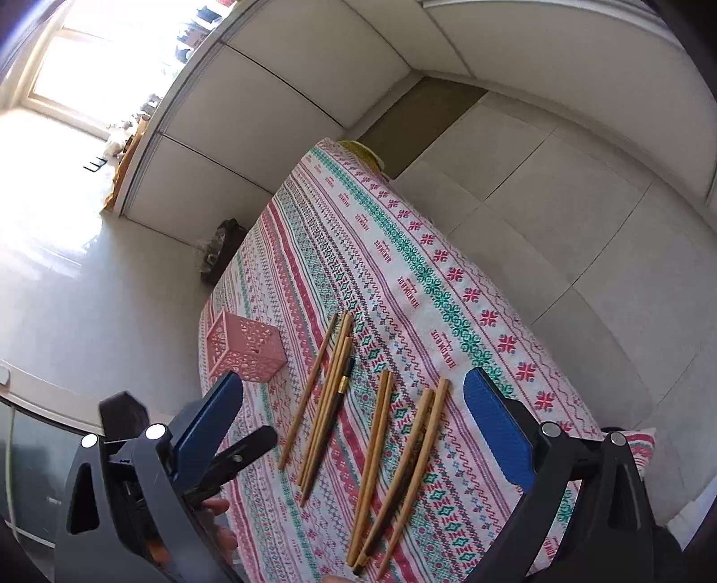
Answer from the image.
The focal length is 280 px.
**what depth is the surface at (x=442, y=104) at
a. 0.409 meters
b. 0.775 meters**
b

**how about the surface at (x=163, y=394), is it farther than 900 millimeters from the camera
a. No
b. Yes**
a

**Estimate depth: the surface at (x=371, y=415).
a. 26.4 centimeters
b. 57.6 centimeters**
a

